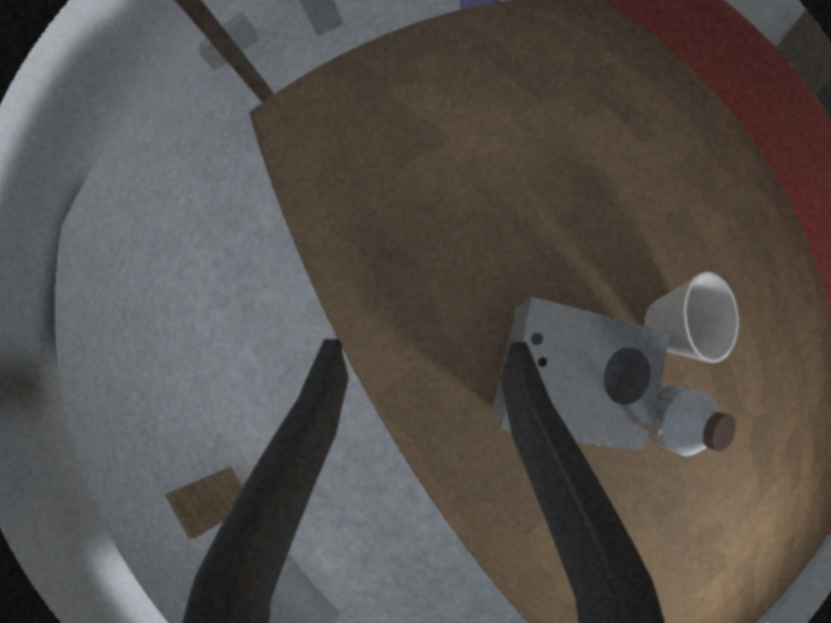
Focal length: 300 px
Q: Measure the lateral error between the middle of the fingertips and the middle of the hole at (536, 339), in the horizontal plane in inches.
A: 2.7 in
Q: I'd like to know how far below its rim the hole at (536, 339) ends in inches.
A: 0.4 in
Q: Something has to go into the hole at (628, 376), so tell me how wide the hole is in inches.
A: 1.9 in
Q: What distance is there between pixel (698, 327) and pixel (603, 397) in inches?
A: 6.7 in
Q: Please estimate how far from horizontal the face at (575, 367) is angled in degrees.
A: 0 deg
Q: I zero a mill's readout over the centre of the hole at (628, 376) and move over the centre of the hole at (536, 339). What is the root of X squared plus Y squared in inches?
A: 3.4 in
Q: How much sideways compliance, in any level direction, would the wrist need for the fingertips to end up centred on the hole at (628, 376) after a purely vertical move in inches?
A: 5.9 in
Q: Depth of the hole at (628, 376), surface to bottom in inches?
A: 1.4 in
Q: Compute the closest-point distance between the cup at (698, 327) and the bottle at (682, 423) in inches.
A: 1.1 in
